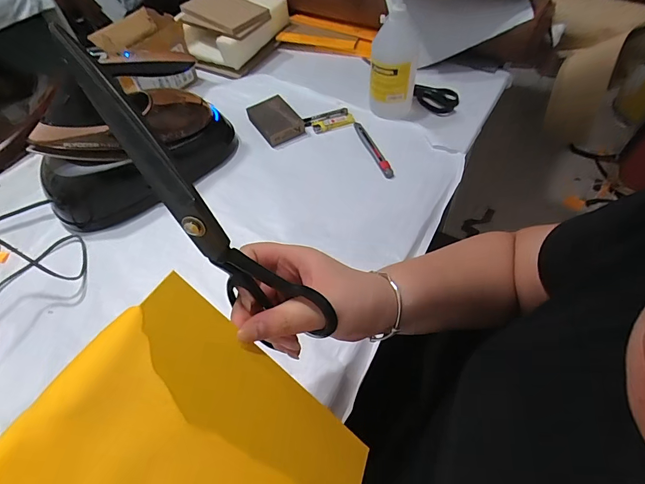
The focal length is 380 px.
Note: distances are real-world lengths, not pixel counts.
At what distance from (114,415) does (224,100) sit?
0.65 m

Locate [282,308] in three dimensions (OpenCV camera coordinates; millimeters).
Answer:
(-29, 48, 275)

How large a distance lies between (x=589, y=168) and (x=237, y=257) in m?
1.84

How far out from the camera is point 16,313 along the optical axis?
1.674 feet

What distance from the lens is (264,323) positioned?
26.9cm

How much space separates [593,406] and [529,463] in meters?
0.07

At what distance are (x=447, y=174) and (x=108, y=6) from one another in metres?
2.12

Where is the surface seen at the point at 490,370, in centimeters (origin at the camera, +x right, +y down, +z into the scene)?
(15.9, 12.1, 35.9)

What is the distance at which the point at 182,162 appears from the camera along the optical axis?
0.61 m

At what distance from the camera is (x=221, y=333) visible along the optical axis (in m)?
0.26

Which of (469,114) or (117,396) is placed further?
(469,114)

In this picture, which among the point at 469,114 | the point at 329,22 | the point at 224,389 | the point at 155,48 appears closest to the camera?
the point at 224,389

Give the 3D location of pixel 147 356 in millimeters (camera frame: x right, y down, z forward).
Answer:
(-99, 65, 216)

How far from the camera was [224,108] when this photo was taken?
0.71 meters

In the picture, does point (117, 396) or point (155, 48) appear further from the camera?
point (155, 48)

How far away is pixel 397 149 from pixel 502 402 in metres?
0.42

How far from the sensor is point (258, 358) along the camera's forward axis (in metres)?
0.27

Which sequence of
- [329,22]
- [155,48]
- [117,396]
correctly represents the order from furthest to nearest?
[329,22] → [155,48] → [117,396]

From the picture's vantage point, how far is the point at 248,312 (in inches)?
11.08

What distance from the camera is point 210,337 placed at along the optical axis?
0.821 feet

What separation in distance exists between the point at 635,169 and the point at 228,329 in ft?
5.89

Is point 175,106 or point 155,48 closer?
point 175,106

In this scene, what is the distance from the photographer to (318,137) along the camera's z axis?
68.1cm
